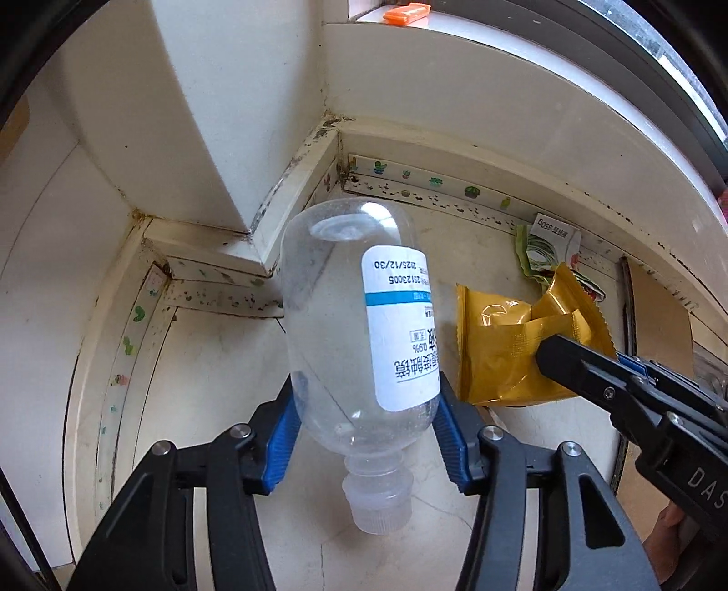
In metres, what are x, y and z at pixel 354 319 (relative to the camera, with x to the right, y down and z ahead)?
(-0.002, 0.003, 0.079)

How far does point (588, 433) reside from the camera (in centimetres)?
12.9

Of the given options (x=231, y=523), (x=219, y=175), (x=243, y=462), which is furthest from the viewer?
(x=219, y=175)

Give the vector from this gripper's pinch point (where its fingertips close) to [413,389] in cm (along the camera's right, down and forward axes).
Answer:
(1.5, -1.1, -5.1)

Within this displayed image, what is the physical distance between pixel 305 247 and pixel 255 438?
0.198 feet

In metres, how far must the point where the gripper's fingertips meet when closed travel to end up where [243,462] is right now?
0.073

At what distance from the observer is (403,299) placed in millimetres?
80

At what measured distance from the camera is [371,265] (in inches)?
3.09

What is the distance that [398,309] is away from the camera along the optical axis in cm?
7.9

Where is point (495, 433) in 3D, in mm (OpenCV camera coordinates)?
(39, 36, 69)

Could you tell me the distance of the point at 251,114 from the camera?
91 millimetres

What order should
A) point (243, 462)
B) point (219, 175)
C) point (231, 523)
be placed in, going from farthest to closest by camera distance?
point (219, 175) > point (243, 462) > point (231, 523)

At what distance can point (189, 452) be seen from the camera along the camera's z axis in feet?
0.213

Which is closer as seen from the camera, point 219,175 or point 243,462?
point 243,462

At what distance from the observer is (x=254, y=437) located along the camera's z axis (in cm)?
7.3

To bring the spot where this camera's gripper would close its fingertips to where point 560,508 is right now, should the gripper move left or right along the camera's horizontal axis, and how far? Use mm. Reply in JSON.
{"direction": "right", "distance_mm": 52}

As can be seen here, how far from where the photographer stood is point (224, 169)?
0.295ft

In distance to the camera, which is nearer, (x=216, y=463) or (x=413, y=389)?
(x=216, y=463)

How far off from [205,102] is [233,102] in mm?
16

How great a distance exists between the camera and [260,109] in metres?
0.095

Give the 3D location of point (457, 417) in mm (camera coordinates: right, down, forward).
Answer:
(30, 34, 80)

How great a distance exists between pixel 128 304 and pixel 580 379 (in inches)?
8.73

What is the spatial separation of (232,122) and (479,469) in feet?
0.466

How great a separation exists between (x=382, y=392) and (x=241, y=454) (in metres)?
0.046

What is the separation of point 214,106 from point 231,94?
0.033ft

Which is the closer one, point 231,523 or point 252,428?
point 231,523
